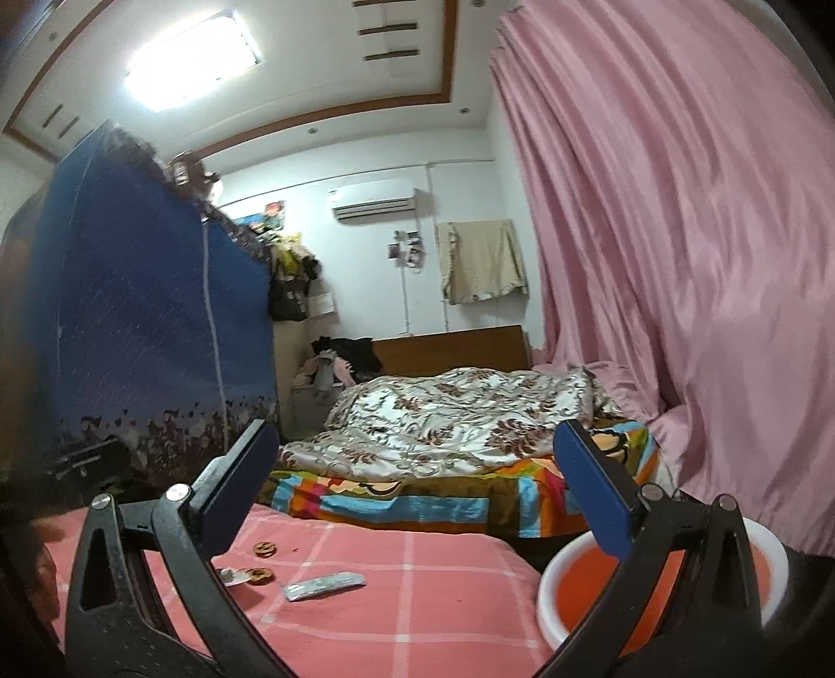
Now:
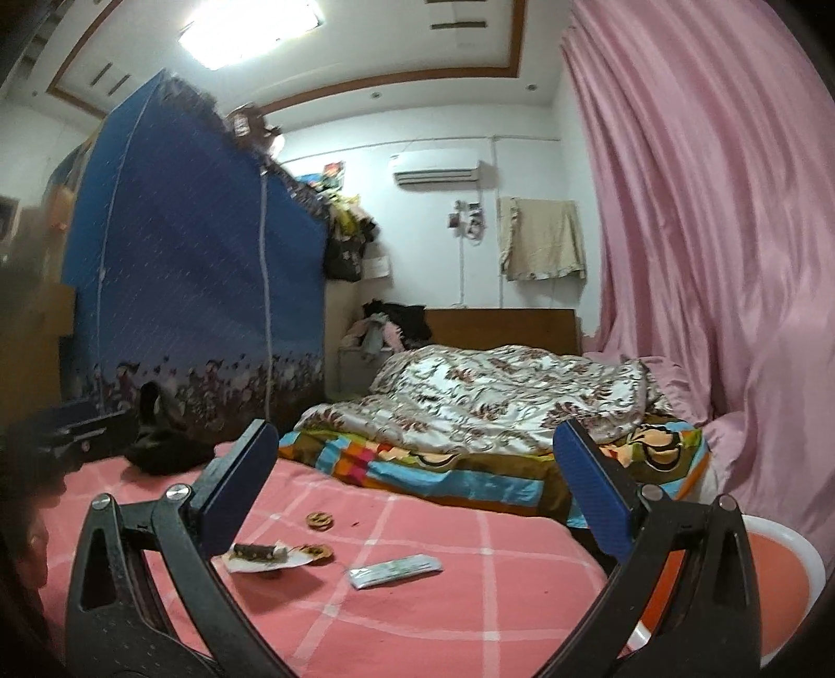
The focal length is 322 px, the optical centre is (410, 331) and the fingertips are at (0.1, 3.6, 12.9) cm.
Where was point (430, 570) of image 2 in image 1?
[354, 584]
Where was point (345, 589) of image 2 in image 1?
[280, 602]
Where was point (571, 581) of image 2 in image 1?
[489, 590]
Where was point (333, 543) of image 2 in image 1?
[274, 566]
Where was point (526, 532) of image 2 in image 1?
[450, 548]
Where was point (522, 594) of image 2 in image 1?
[435, 602]
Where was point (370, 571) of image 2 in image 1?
[301, 586]
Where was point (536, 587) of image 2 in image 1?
[450, 596]
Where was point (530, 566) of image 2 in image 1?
[447, 578]
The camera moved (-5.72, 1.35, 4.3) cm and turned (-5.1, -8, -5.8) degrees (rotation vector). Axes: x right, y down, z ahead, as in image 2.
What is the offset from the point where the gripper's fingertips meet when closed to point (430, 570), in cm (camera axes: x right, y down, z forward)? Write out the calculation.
In image 1: (354, 584)
Lens distortion: too large to triangulate
Estimated depth ≈ 20.5 cm
Right of the camera ≈ 1.6 cm
Down from the camera ≈ 19.2 cm
Offset = (right, down, depth) − fingertips = (1.6, 19.2, 20.5) − (0.1, 3.6, 12.9) = (1.5, 15.6, 7.6) cm
If I closed now, would that point be between the fingertips? no
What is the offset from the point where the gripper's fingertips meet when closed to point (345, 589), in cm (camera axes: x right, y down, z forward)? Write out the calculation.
In image 1: (280, 602)
Lens distortion: too large to triangulate
Estimated depth ≈ 17.7 cm
Right of the camera ≈ -4.8 cm
Down from the camera ≈ 19.1 cm
Offset = (right, down, depth) − fingertips = (-4.8, 19.1, 17.7) − (0.1, 3.6, 12.9) = (-4.9, 15.5, 4.8) cm
If I closed now, would that point be between the fingertips? no
